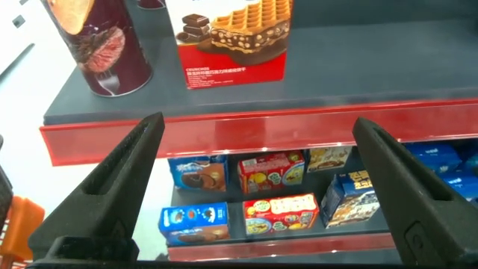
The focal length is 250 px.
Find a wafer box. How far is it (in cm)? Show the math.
Position in the image: (231, 33)
Edge pixels: (177, 44), (286, 44)
Size in pixels = 286 - 177 = 109 px
True size ~ 9.5 cm
Depth = focal length * true size / size in pixels = 250 * 9.5 / 109 = 21.8 cm
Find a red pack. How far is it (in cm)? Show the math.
Position in the image: (272, 171)
Edge pixels: (239, 179), (304, 164)
Size in pixels = sqrt((304 - 239)**2 + (179 - 164)**2) = 67 px
True size ~ 15.3 cm
Depth = focal length * true size / size in pixels = 250 * 15.3 / 67 = 57.1 cm
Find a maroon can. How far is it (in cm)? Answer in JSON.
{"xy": [93, 22], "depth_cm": 19.1}
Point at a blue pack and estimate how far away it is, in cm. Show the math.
Position in the image: (191, 224)
Edge pixels: (158, 227), (227, 221)
Size in pixels = sqrt((227 - 158)**2 + (227 - 221)**2) = 69 px
True size ~ 13.5 cm
Depth = focal length * true size / size in pixels = 250 * 13.5 / 69 = 48.9 cm
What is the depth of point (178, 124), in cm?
22.6
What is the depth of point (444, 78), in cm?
23.6
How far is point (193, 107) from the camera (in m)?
0.226
